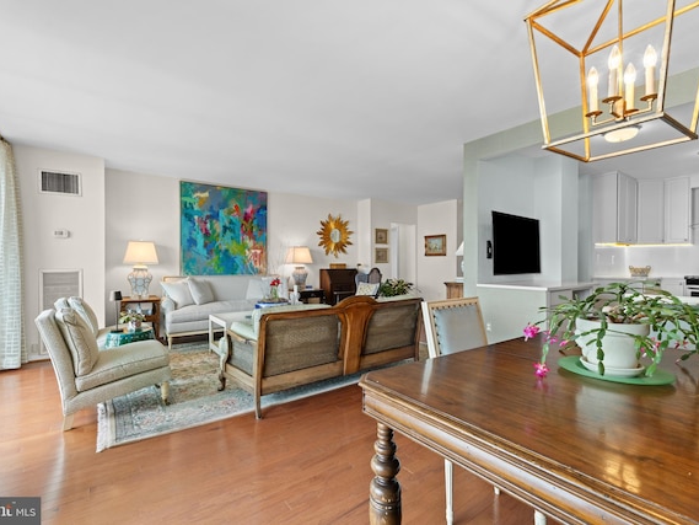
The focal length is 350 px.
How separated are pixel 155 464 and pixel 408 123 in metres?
3.35

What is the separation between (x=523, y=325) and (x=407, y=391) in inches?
117

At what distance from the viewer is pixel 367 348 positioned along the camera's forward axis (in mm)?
3355

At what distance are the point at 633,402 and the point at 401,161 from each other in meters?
4.16

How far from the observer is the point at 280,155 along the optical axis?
4.45 m

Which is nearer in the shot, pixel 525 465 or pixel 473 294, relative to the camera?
pixel 525 465

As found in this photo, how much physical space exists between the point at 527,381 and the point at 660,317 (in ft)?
1.53

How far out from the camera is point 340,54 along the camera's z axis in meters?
2.27

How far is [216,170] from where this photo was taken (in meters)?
5.14

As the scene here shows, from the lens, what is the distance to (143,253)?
4881 millimetres

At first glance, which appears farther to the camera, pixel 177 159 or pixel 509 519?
pixel 177 159

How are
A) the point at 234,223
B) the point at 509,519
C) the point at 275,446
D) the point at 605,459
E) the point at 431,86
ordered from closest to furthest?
the point at 605,459, the point at 509,519, the point at 275,446, the point at 431,86, the point at 234,223

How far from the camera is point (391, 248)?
8.46m

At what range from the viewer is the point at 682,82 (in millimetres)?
2563

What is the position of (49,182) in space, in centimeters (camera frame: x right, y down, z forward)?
(-357, -95, 417)

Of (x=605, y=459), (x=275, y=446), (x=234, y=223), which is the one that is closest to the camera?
(x=605, y=459)

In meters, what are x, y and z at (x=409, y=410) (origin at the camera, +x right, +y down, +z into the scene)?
(0.18, 0.44, 1.04)

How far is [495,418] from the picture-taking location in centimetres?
92

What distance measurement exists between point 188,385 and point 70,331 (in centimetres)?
124

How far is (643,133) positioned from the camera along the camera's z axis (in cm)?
344

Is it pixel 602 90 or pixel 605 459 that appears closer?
pixel 605 459

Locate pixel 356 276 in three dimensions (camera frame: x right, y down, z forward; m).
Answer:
(0.15, 0.28, 7.37)

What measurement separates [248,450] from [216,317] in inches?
88.8
